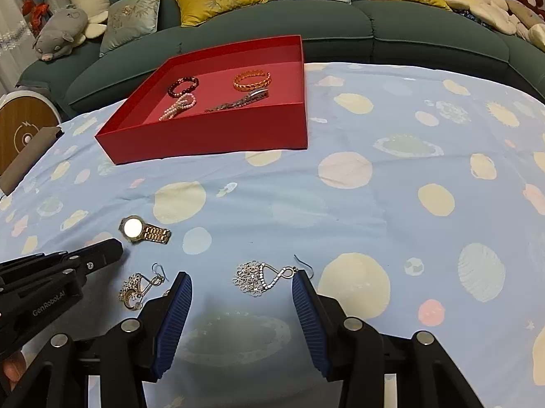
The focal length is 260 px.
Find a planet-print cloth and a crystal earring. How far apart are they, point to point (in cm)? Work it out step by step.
Planet-print cloth: pixel (425, 203), depth ≈ 16.2 cm
Crystal earring: pixel (251, 279), depth ≈ 16.5 cm
Offset in the image plane ≈ 14.7 cm
Depth offset = 16.5 - 16.2 = 0.3 cm
Straight-line distance = sqrt(offset in the image plane^2 + depth offset^2) = sqrt(14.7^2 + 0.3^2) = 14.7 cm
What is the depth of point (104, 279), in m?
0.193
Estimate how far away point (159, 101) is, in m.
0.381
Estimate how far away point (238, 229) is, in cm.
19.2
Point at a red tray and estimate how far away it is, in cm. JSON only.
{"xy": [271, 123], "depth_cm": 21.3}
